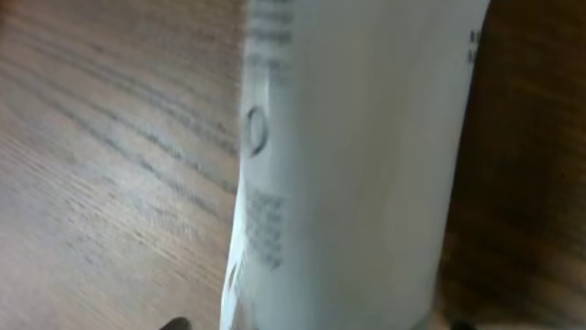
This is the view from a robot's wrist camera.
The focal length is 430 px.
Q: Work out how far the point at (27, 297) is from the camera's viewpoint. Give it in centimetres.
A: 19.8
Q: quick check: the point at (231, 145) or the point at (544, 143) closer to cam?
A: point at (544, 143)
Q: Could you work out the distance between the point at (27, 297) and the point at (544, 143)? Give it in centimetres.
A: 21.4
